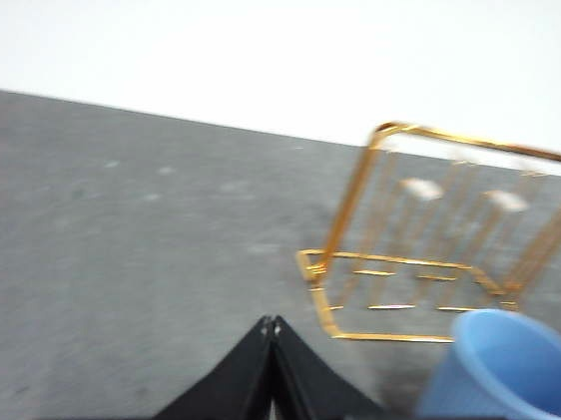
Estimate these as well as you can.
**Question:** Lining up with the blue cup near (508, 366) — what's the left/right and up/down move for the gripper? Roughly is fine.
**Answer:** 16 centimeters to the right and 11 centimeters down, roughly.

